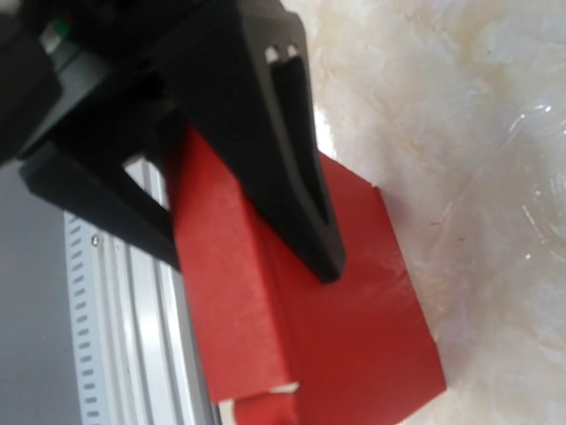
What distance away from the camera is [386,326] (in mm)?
156

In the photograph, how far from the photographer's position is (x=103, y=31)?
0.087 meters

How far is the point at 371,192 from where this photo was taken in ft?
0.697

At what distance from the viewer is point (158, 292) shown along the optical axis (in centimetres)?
30.6

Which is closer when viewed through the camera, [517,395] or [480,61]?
[517,395]

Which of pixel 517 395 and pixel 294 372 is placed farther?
pixel 517 395

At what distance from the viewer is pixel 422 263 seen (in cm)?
20.7

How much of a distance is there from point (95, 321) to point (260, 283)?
0.925ft

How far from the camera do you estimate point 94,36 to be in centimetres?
8.7

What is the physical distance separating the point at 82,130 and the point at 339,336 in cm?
8.7

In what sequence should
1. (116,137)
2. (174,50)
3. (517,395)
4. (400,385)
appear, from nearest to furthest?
(174,50) < (116,137) < (400,385) < (517,395)

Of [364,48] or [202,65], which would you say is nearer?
[202,65]

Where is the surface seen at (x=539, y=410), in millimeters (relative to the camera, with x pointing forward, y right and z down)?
(166, 110, 84)

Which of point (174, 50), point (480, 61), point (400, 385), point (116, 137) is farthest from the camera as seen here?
point (480, 61)

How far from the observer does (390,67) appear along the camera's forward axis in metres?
0.232

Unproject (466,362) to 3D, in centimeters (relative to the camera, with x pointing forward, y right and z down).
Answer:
(18.8, 8.4, 6.7)

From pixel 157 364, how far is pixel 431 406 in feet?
0.606

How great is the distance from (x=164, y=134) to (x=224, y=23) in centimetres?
5.6

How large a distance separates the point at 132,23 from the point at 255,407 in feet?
0.292

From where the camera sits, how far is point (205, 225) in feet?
0.373

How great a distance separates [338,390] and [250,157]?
0.205ft

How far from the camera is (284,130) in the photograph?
0.337 ft

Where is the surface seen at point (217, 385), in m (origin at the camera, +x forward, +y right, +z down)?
(0.104, -0.015, 0.042)
